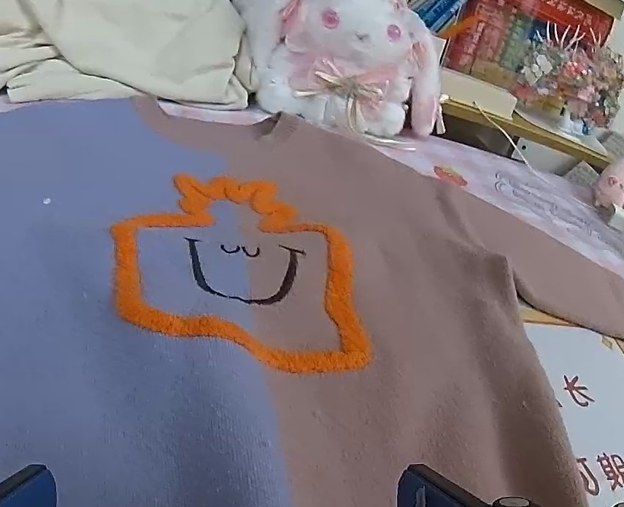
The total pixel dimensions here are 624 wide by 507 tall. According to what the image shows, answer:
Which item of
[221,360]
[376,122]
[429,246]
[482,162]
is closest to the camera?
[221,360]

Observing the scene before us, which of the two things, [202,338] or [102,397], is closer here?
[102,397]

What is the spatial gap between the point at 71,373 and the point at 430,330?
0.659ft

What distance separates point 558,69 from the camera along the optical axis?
2.212 ft

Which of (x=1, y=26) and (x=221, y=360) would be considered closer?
(x=221, y=360)

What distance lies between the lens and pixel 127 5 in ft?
1.626

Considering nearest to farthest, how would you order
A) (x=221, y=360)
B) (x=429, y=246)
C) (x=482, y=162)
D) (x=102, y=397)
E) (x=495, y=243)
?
(x=102, y=397) → (x=221, y=360) → (x=429, y=246) → (x=495, y=243) → (x=482, y=162)

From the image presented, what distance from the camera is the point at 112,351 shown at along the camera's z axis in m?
0.223

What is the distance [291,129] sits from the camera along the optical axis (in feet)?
1.545

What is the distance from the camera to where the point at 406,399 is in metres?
0.264

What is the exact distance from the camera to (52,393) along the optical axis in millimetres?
199

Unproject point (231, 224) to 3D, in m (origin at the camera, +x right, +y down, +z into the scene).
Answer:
(-0.050, -0.019, 0.343)

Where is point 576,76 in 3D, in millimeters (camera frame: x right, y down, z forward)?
(376, -257, 674)

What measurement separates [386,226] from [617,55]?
0.582 m

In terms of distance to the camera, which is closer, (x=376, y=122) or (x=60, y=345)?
(x=60, y=345)

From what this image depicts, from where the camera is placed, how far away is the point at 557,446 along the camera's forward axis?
0.252 m

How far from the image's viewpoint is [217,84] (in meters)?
0.507

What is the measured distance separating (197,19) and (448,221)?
1.031ft

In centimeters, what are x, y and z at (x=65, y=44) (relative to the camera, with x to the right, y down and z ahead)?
(-22.6, -21.1, 46.0)

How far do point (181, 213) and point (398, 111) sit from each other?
12.21 inches

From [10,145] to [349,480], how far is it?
12.35 inches

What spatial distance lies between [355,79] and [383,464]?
395 millimetres

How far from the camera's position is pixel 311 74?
1.695 ft
